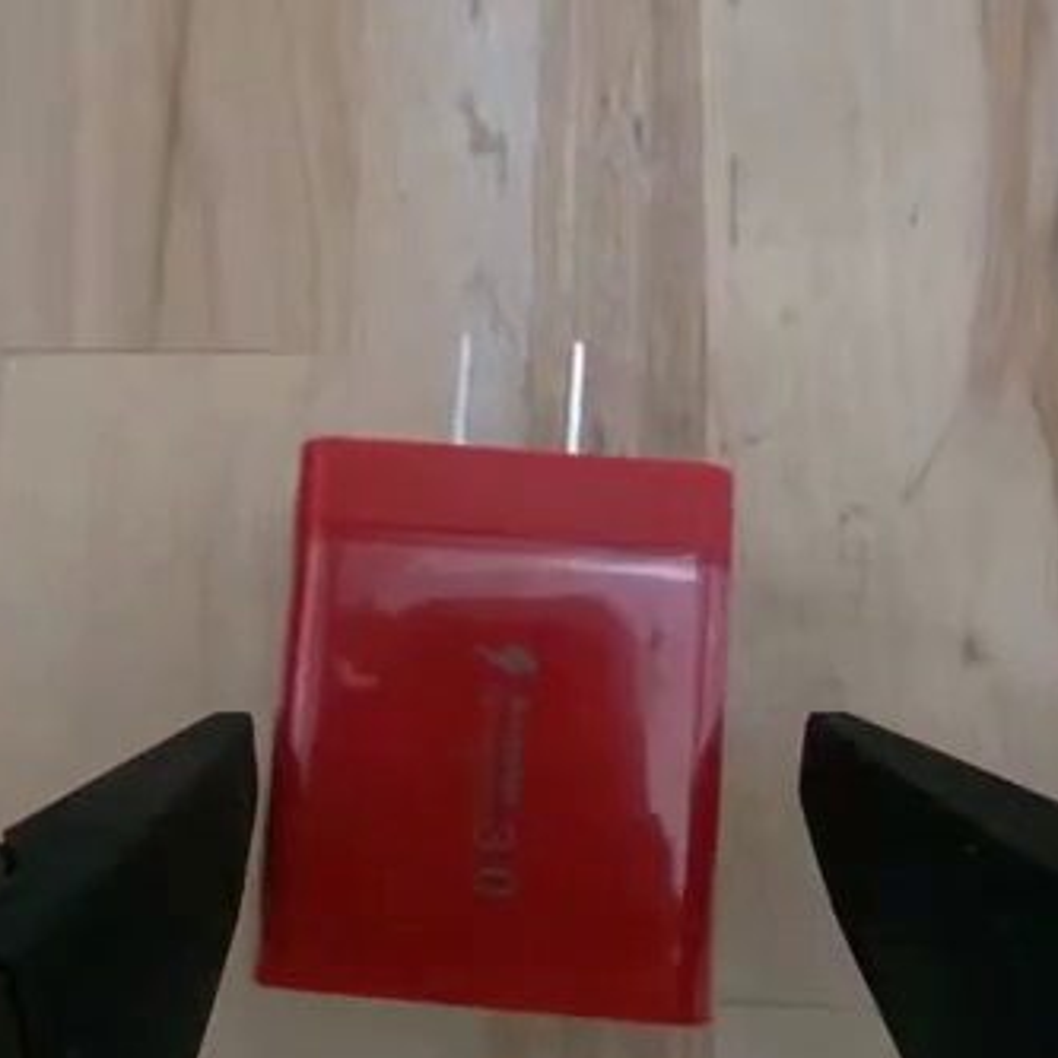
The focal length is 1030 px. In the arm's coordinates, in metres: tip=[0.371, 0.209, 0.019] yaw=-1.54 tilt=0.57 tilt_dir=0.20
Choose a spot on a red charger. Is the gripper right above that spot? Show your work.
Red charger: at (503, 684)
Spot straight below the gripper: (527, 750)
Error right in the image ≈ -0.002 m
Error up in the image ≈ 0.006 m
Image right, in the arm's axes = (cos(yaw), sin(yaw)) = (cos(-1.54), sin(-1.54)) = (0.031, -1.000)
Image up, in the arm's axes = (-sin(yaw), cos(yaw)) = (1.000, 0.031)
Move = error right × image right + error up × image up = -0.002 × (0.031, -1.000) + 0.006 × (1.000, 0.031) = (0.006, 0.002) m
New position = tip + move = (0.371, 0.209) + (0.006, 0.002) = (0.377, 0.211) m
Distance to move = √(0.006² + 0.002²) = 0.006 m
Lined up (within 0.02 m)? 0.006 < 0.02, so yes
